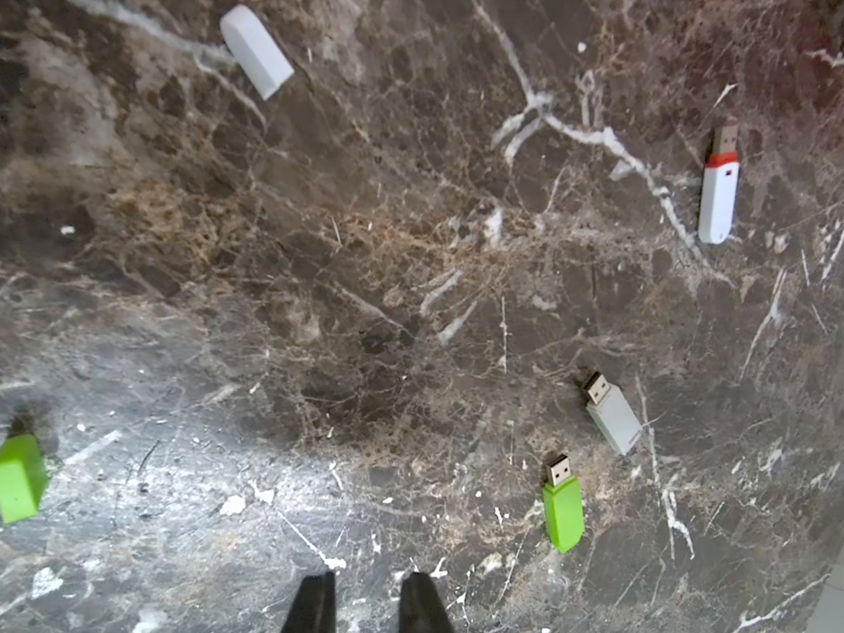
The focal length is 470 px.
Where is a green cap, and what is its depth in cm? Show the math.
Location: (17, 477)
Opposite edges: (7, 439), (30, 516)
Size in pixels = sqrt((30 - 7)^2 + (516 - 439)^2) = 80 px
Real size ≈ 2.1 cm
Depth = focal length * real size / size in pixels = 470 * 2.1 / 80 = 12.3 cm
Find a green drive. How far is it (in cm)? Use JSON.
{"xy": [563, 509], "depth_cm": 24.9}
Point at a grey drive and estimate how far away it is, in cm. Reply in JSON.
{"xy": [613, 417], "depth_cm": 25.0}
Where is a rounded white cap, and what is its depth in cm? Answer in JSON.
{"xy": [255, 58], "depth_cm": 13.1}
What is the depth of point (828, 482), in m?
0.409
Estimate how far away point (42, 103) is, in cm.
12.7
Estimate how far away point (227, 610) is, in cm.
18.8
